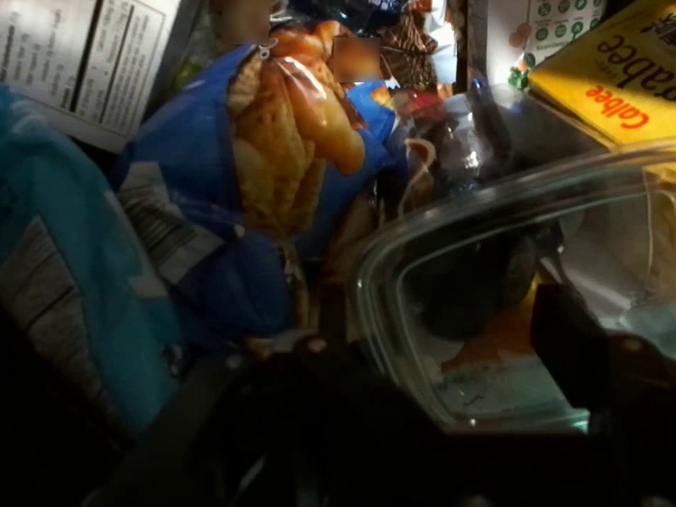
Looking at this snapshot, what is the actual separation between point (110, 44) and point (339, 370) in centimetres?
15.0

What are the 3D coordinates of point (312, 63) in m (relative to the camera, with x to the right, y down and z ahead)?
(-0.010, -0.077, 0.208)

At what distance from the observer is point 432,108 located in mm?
261

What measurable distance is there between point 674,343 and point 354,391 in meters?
0.150

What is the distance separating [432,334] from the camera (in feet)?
0.730

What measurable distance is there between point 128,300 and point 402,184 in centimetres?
12.1

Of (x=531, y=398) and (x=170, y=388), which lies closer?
(x=170, y=388)

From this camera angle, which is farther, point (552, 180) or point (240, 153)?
point (240, 153)

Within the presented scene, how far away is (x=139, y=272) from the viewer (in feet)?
0.518

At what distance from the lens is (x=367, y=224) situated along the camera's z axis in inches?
8.38

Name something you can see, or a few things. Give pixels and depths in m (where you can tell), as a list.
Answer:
- clear plastic container [382, 282]
- blue snack bag [192, 155]: 0.179 m

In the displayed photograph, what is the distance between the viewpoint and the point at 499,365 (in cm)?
22.3

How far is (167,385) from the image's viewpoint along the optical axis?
0.475ft

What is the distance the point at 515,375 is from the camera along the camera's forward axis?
8.63 inches

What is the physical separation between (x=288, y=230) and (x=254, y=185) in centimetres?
2.1

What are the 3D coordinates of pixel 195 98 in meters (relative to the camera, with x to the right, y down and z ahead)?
(-0.051, -0.056, 0.187)

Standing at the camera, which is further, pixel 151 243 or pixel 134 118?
pixel 134 118

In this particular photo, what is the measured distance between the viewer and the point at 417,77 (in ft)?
0.897
